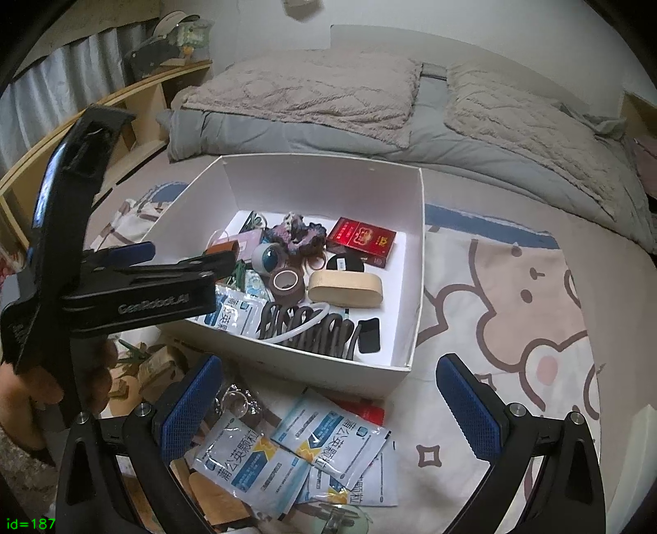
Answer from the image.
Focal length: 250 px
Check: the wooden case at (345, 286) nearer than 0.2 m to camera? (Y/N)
N
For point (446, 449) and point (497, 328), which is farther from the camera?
point (497, 328)
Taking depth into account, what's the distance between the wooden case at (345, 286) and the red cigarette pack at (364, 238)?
~0.097 m
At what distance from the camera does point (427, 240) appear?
~0.356 m
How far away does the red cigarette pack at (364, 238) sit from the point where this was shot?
~0.346 m
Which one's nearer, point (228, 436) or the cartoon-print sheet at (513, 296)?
point (228, 436)
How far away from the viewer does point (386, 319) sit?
~0.296 m
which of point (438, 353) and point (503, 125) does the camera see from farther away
point (503, 125)
